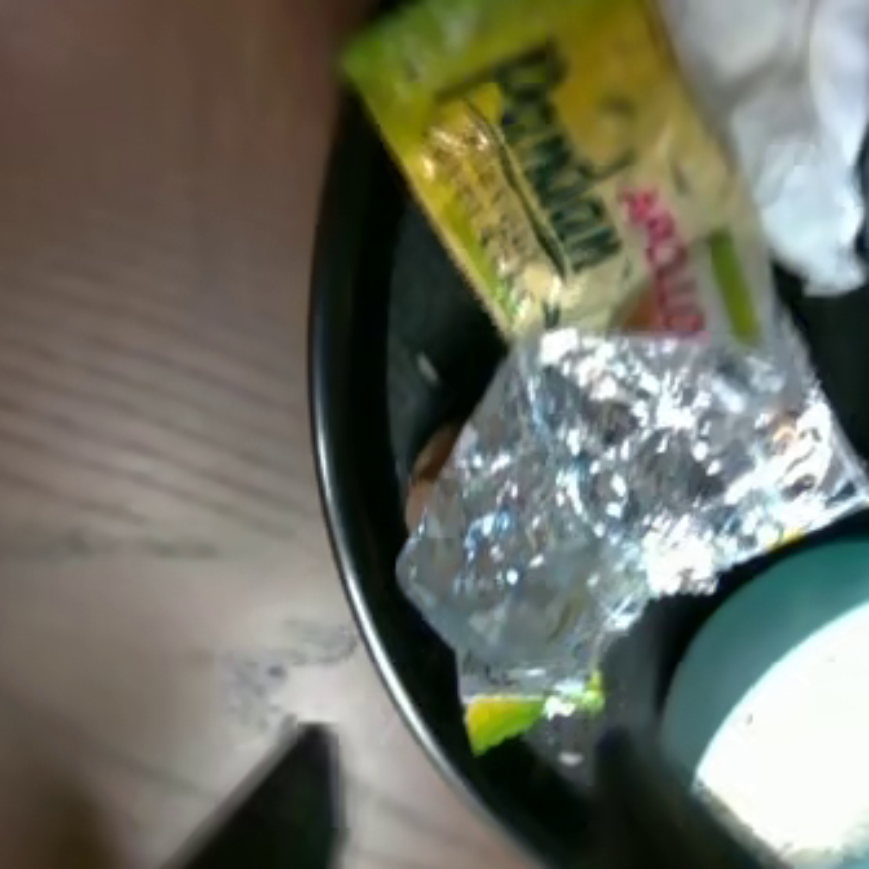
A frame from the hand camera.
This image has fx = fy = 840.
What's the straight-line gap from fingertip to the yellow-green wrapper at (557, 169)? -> about 4.2 inches
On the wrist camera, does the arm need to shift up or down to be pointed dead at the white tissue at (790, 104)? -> up
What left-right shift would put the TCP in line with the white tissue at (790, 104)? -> right by 2.4 inches
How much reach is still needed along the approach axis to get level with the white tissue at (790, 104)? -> about 3.9 inches
